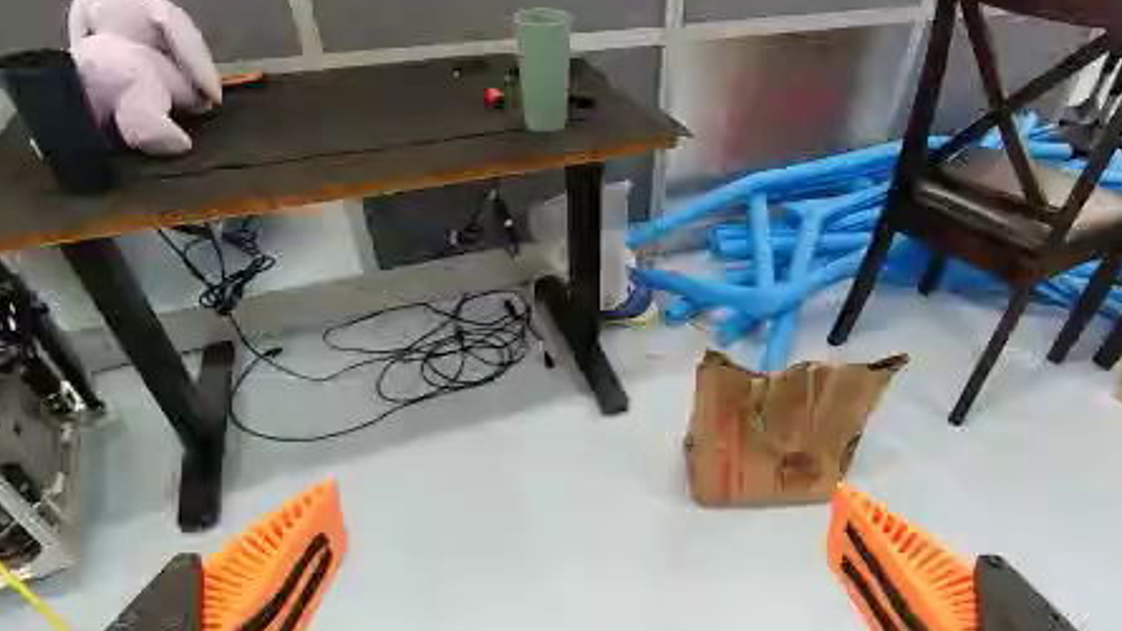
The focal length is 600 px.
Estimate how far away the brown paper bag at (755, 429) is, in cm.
115.9
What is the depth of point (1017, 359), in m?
1.60
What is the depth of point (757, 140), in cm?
185.8
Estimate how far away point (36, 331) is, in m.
1.17
